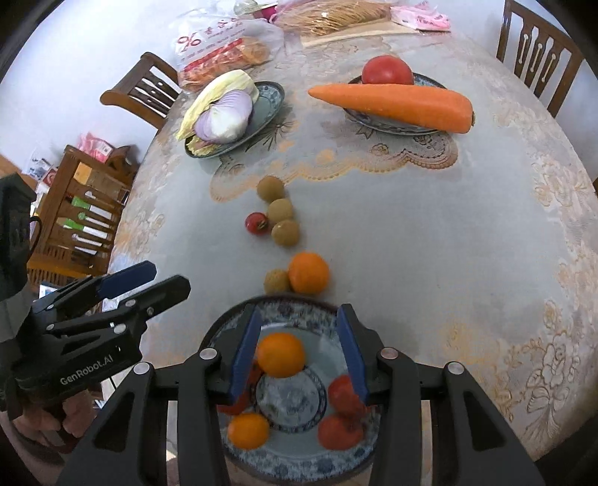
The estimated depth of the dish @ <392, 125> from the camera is 21 centimetres.
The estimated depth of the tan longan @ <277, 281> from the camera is 18 centimetres.
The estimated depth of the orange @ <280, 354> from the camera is 15 centimetres.
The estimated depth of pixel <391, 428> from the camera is 4 centimetres.
